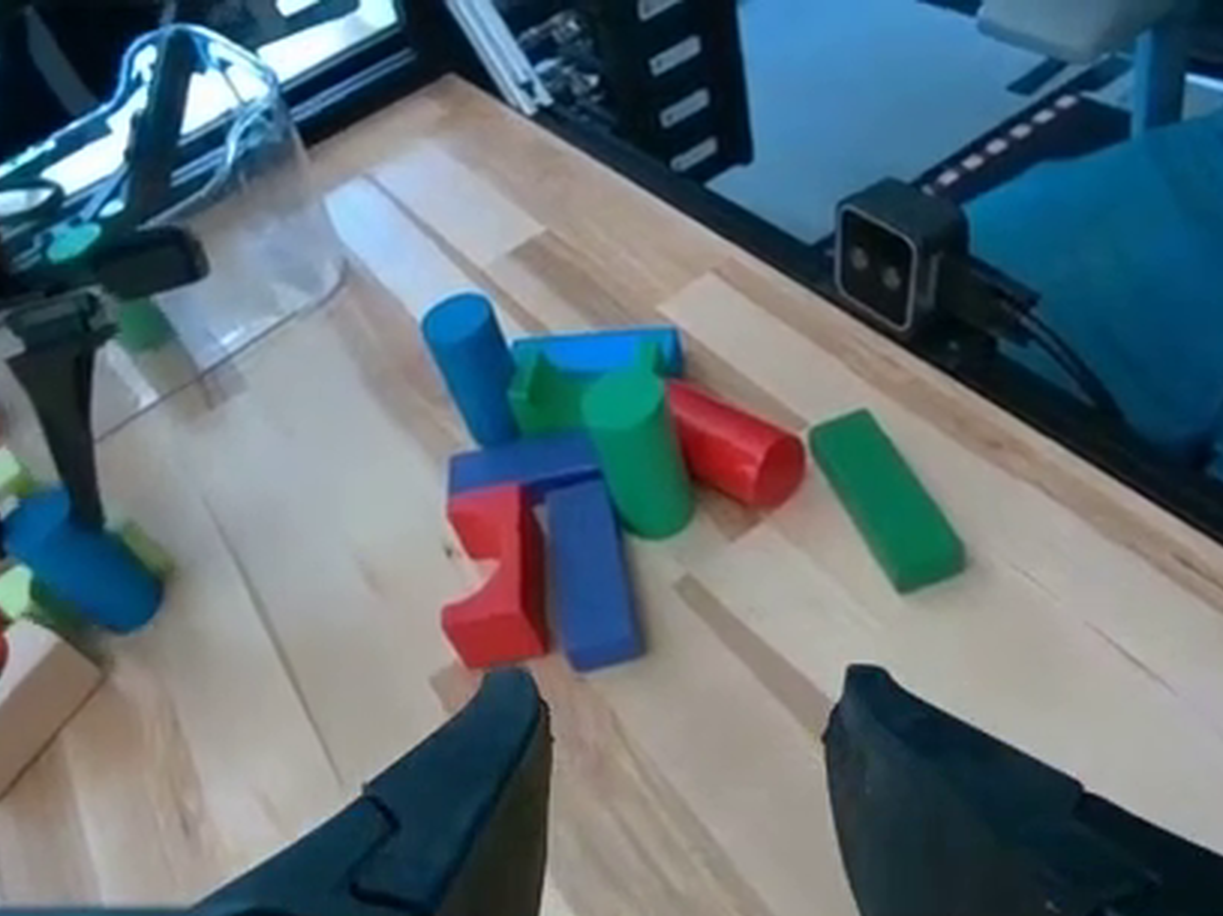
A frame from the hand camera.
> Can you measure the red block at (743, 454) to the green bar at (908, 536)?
6.4cm
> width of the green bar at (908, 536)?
2.6cm
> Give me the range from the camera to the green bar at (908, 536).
32.1cm
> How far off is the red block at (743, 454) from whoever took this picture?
34.6cm
